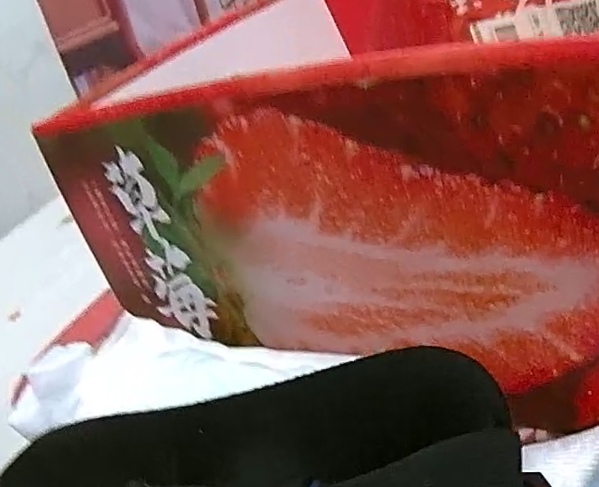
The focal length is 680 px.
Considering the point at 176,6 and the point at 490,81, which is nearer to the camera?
the point at 490,81

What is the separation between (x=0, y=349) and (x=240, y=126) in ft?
0.990

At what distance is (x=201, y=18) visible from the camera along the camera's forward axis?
34.29 inches

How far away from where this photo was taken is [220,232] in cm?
25.0

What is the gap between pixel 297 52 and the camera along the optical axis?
415mm

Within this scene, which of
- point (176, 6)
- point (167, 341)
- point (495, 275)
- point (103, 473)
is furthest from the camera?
point (176, 6)

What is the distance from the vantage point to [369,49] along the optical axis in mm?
440

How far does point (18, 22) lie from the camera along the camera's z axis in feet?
3.857

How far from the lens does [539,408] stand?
0.678 ft

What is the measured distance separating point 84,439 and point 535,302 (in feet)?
0.561

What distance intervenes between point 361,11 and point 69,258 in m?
0.281

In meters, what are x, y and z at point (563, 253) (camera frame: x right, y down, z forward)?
(0.067, 0.002, 0.169)

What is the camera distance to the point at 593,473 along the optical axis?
16.3 cm

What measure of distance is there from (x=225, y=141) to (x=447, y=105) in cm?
8.1

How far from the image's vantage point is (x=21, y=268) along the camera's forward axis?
544 millimetres

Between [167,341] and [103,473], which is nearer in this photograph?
[103,473]

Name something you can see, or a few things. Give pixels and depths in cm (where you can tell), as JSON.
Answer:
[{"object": "mask", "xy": [281, 421]}, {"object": "box", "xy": [494, 209], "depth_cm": 17.5}]

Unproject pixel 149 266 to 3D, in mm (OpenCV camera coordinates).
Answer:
(-65, 9, 296)
